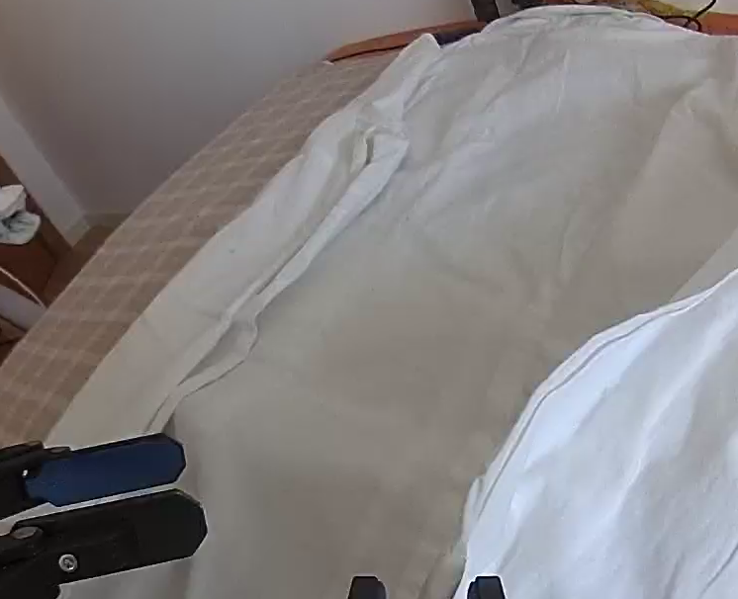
the spot at pixel <691, 522>-to-spot at pixel <149, 229> depth gap: 38.5 cm
the spot at pixel <74, 259> depth value: 156.2 cm
camera-to-spot at pixel <650, 431> distance: 15.1 cm
camera depth of the spot at pixel <688, 176>: 25.2 cm
the spot at pixel <686, 92> depth estimate: 33.7 cm
the spot at pixel <149, 229> to the spot at pixel <688, 176> dist: 43.6 cm
the spot at pixel <255, 150> distance from viewpoint: 55.6 cm
straight-line distance the spot at pixel <650, 431> to the spot at pixel <255, 150>: 47.8 cm
